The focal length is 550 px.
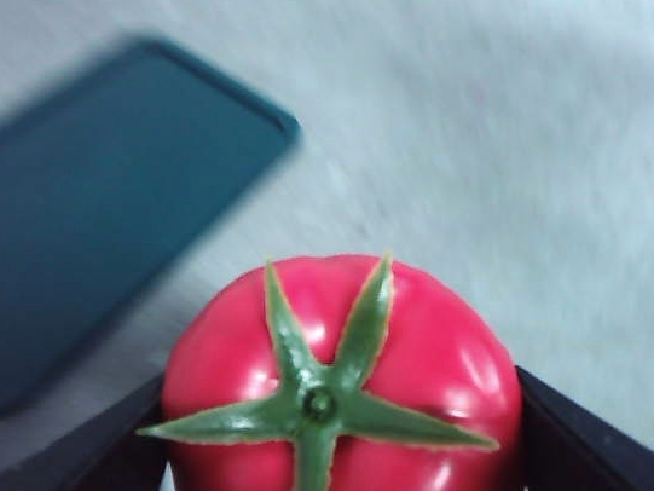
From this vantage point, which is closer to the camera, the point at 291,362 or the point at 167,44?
the point at 291,362

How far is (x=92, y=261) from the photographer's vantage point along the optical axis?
0.32 metres

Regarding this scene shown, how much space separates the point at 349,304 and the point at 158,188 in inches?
10.73

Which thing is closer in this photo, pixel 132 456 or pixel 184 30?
pixel 132 456

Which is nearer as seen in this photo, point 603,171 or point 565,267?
point 565,267

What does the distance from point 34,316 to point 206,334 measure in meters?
0.23

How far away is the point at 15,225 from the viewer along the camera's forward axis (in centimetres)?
33.1

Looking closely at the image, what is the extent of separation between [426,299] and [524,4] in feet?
1.69

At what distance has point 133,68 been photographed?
0.41 metres

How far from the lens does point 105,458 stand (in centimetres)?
9.0

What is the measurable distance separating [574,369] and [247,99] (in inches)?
11.39

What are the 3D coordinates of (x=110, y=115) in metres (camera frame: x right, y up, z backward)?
(-0.149, 0.090, -0.387)

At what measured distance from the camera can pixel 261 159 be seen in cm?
38.3

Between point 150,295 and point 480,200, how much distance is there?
23.4 cm

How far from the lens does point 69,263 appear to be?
322 millimetres

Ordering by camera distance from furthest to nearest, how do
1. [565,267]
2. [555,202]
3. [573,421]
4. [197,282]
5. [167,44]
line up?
[167,44] → [555,202] → [565,267] → [197,282] → [573,421]

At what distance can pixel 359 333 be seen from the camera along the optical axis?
109mm

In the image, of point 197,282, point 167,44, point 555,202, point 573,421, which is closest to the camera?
point 573,421

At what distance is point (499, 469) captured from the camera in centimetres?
10.5

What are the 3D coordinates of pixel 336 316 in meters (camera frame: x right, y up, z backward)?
(0.002, -0.015, -0.114)

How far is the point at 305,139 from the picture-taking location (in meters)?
0.40

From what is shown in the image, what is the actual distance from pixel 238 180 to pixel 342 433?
0.28 meters

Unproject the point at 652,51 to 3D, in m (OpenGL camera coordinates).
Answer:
(0.311, 0.186, -0.522)
